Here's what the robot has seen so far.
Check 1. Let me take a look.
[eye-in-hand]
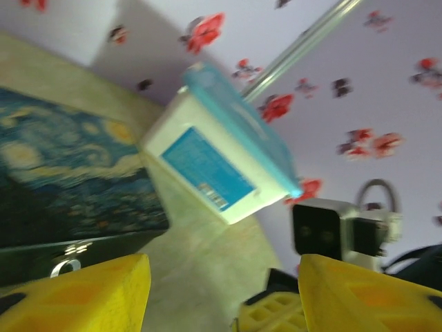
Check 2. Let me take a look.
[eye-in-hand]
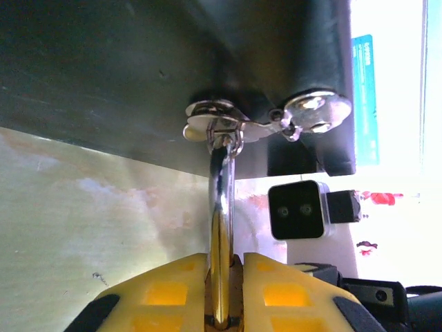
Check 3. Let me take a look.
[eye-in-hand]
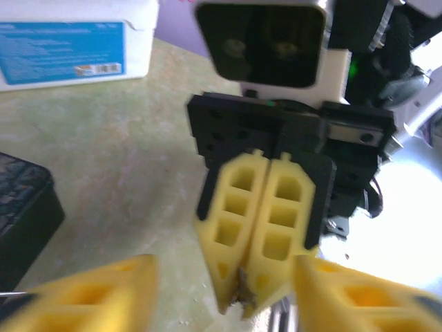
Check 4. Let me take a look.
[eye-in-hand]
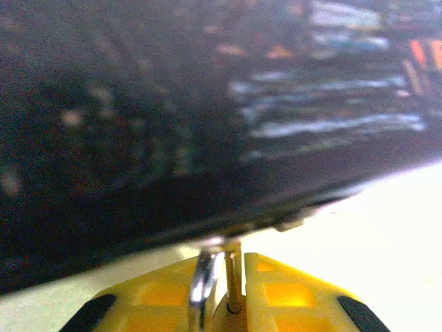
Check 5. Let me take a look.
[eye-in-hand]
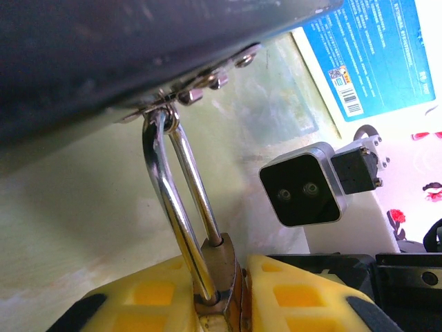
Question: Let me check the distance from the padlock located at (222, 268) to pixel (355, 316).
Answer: 3.4 cm.

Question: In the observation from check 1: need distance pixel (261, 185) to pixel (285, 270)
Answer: 34.0 cm.

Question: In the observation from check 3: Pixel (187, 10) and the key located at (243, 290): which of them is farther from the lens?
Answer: Pixel (187, 10).

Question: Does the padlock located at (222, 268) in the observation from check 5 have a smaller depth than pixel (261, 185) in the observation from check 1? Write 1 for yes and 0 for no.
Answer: 1

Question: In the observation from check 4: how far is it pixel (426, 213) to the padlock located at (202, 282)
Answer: 15.2 cm.

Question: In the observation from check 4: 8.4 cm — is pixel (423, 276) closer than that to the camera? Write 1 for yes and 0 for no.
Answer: 0

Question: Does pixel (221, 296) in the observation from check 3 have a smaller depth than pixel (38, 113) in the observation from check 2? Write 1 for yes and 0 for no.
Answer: 0

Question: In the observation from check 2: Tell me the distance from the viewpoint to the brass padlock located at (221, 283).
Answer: 6.4 cm.

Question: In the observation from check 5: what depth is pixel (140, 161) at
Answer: 12.4 cm.

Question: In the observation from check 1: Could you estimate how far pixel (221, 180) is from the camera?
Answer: 55.9 cm.

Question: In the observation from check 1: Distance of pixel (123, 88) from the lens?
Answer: 65.2 cm.

